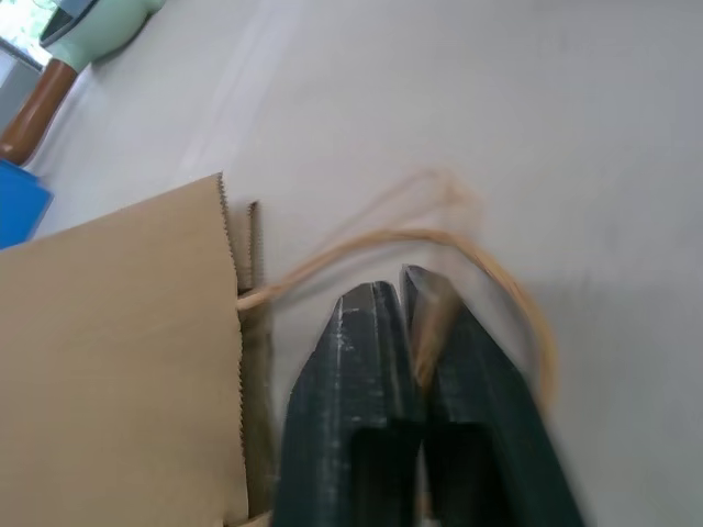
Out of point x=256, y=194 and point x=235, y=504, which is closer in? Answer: point x=235, y=504
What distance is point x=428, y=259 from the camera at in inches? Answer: 5.0 in
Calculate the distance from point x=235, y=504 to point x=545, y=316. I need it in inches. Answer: 3.7 in
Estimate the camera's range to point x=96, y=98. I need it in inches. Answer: 17.5 in
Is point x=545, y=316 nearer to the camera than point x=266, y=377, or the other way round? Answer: point x=545, y=316
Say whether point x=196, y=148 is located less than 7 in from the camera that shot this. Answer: no
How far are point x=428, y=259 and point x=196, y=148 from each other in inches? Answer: 7.5 in
